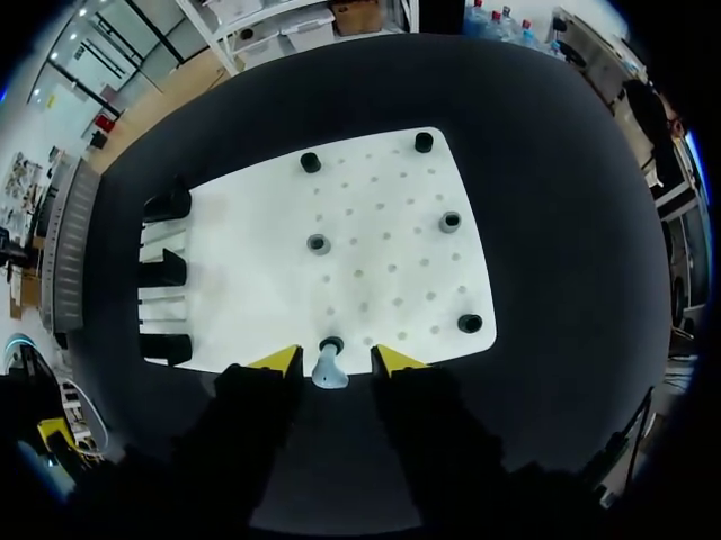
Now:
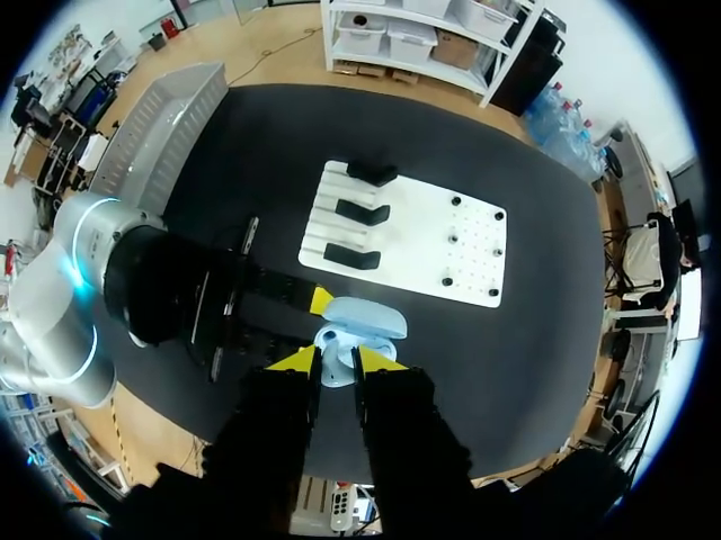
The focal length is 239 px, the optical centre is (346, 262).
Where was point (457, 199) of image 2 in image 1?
[312, 158]
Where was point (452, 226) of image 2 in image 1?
[317, 216]
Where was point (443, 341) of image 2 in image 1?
[376, 447]
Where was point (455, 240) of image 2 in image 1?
[322, 244]
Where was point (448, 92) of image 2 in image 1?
hidden
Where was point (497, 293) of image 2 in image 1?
[481, 318]
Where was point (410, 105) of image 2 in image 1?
[243, 77]
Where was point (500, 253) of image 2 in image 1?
[456, 221]
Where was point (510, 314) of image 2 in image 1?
[529, 341]
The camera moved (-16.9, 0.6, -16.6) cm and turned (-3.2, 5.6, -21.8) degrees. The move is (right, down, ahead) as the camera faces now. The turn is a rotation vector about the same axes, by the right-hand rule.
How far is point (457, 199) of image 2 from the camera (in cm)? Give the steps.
Match in image 1: (312, 158)
Lens distortion: too large to triangulate
Depth by eye: about 31.1 cm
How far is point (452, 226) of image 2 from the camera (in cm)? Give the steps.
Match in image 1: (317, 216)
Lens distortion: too large to triangulate
Depth by eye: about 31.4 cm
